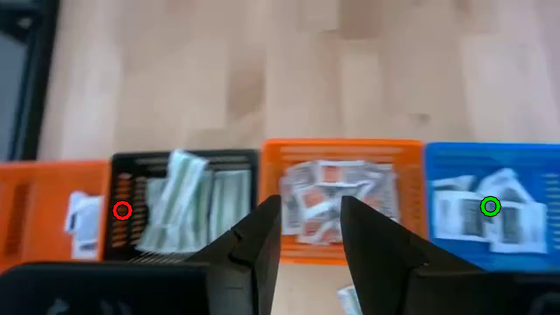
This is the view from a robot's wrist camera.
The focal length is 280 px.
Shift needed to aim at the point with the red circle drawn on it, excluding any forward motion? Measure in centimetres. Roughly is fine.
17 centimetres left and 9 centimetres down to line up with the point with the red circle drawn on it.
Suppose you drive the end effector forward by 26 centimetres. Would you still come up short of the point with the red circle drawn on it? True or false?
false
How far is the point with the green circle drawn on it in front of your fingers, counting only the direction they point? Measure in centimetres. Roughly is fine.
15 centimetres from the fingertips.
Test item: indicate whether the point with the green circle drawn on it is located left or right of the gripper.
That's right.
